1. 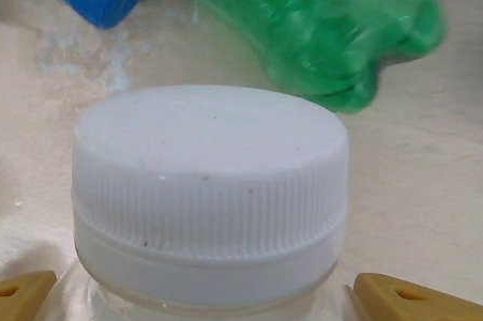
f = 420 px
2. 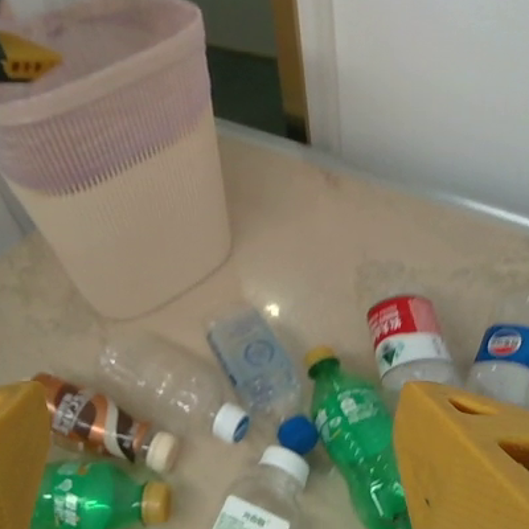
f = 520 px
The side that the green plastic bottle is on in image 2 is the right.
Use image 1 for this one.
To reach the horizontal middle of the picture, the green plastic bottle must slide left.
